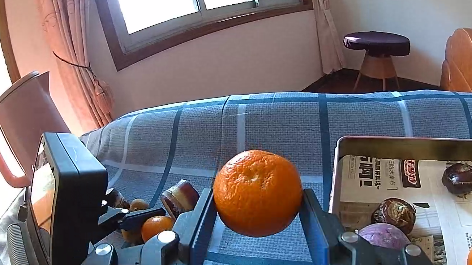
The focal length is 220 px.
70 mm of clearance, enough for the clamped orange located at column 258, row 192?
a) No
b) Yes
b
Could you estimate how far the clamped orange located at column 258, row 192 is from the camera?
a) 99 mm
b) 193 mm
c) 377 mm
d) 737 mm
a
